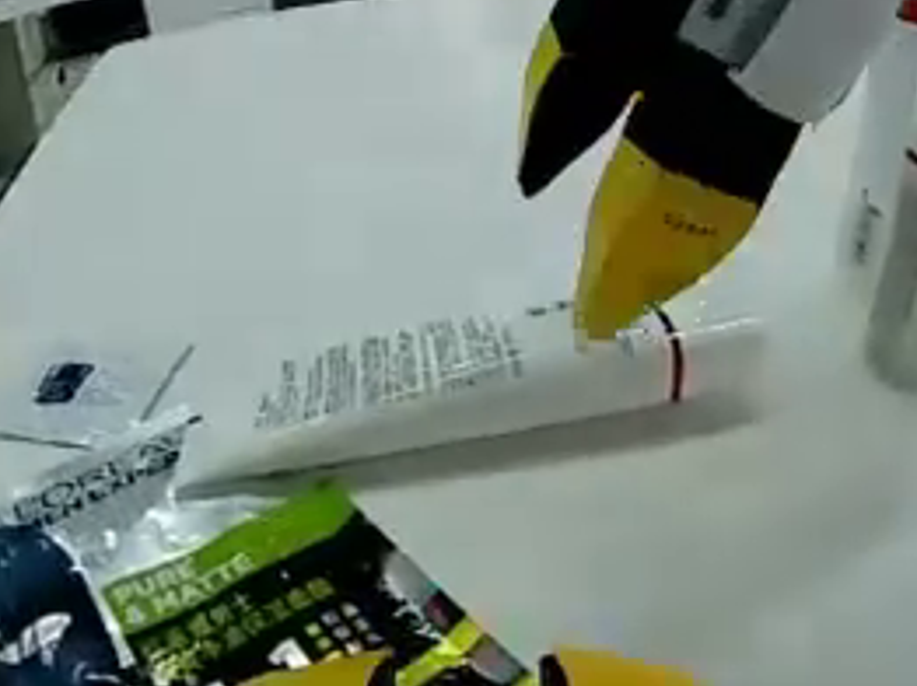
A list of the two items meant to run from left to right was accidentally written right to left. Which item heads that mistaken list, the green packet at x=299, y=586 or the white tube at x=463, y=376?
the white tube

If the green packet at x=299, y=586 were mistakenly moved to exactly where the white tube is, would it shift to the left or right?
right

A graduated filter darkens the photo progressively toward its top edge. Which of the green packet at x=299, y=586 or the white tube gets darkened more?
the white tube

